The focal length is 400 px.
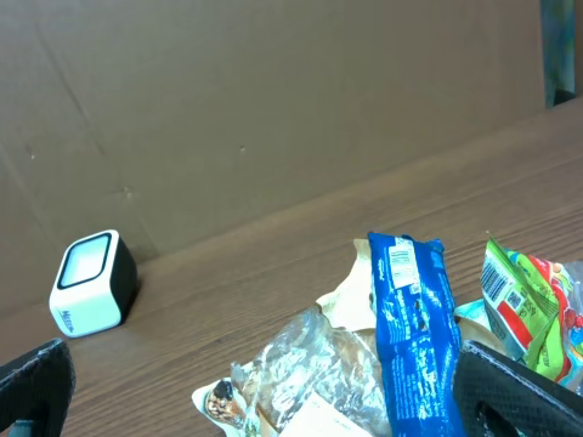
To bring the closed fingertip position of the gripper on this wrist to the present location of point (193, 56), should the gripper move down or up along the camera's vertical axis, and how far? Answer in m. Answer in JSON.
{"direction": "up", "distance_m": 0.264}

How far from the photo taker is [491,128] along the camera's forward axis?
0.655m

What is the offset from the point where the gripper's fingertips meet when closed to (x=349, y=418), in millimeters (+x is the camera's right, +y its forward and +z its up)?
(44, 158, -92)

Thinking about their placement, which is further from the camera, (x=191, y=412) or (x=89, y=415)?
(x=89, y=415)

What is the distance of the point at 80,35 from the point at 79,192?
0.228m

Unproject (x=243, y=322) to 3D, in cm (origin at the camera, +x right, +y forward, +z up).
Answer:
(-5.2, 42.3, -11.2)

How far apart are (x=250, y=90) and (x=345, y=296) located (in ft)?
1.196

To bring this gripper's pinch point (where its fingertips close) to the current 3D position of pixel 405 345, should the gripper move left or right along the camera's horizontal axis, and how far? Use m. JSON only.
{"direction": "right", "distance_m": 0.078}

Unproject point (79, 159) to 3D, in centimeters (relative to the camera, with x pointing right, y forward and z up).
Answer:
(-32.3, 57.5, 9.0)

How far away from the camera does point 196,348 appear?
1.332ft

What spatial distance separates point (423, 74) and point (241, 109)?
279 mm

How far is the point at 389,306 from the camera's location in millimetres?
269

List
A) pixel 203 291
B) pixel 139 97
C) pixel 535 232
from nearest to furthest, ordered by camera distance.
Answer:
pixel 535 232 < pixel 203 291 < pixel 139 97

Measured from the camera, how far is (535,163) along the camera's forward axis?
0.521 metres

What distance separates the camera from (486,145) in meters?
0.615

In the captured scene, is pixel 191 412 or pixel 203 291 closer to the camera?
pixel 191 412

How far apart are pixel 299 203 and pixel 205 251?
0.171 meters

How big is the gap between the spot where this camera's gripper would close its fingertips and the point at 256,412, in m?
0.198

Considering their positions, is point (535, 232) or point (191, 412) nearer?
point (191, 412)

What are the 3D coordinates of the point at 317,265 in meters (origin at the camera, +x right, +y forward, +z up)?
(0.030, 0.473, -0.056)

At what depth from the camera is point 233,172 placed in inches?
24.29

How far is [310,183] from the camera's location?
2.105 ft

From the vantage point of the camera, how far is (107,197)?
602 mm

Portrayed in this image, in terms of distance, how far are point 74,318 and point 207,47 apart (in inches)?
16.02

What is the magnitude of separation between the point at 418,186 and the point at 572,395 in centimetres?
51.9

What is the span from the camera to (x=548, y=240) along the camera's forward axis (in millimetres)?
388

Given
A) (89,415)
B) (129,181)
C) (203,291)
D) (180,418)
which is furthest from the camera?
(129,181)
